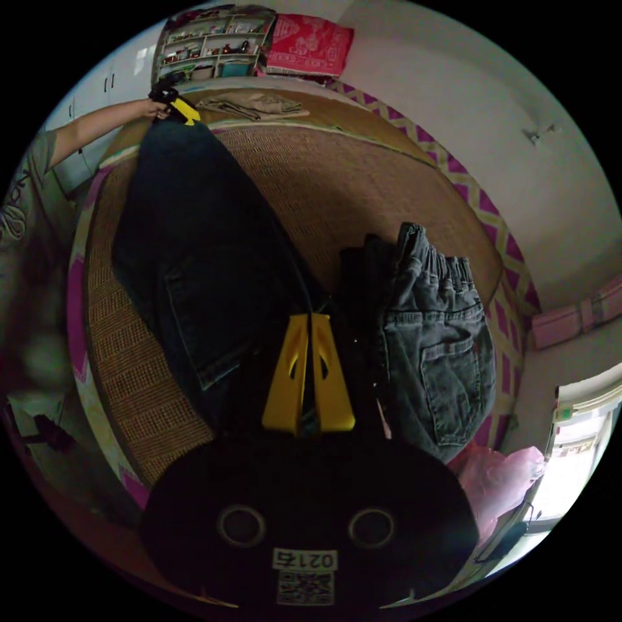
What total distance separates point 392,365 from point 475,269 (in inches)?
34.47

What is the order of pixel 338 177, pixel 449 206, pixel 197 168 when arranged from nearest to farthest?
pixel 197 168 → pixel 338 177 → pixel 449 206

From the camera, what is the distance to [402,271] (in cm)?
26.8

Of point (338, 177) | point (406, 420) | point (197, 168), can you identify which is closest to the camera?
point (406, 420)

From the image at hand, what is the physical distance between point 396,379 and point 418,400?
0.06 m

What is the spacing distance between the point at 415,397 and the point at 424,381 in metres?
0.03

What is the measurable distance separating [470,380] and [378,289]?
0.30 meters

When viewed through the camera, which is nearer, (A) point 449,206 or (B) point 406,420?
(B) point 406,420

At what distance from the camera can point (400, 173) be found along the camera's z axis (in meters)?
0.71

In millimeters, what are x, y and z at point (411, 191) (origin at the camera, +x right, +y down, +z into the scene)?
(464, -591, 679)

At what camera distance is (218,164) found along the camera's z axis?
369 mm

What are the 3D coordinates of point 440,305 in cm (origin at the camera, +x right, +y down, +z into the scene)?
(23.7, -2.1, 29.5)

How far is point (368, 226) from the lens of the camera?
483 millimetres

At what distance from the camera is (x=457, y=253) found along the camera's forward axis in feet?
2.16

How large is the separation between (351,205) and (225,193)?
354mm

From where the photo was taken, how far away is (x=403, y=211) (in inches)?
22.94

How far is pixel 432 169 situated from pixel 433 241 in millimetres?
1079

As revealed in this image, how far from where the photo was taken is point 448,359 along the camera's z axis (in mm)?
298

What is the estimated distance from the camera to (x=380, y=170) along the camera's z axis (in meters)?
0.64

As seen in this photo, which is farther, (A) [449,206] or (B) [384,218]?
(A) [449,206]

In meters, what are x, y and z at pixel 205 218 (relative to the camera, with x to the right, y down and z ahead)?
(-0.235, -0.212, 0.327)

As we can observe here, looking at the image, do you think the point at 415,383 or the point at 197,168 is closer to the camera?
the point at 415,383

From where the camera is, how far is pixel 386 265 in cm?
30.1
